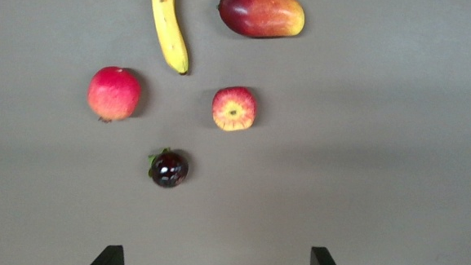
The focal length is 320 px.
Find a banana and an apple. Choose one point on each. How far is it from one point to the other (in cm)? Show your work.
Banana: at (170, 11), depth ≈ 44.8 cm
Apple: at (235, 108), depth ≈ 45.0 cm
Gap across the image ≈ 16.8 cm
Depth gap = 45.0 - 44.8 = 0.2 cm
Distance = sqrt(gap across the image^2 + depth gap^2) = sqrt(16.8^2 + 0.2^2) = 16.8 cm
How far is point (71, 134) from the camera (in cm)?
53.6
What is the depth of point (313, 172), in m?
0.533
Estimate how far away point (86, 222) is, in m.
0.578
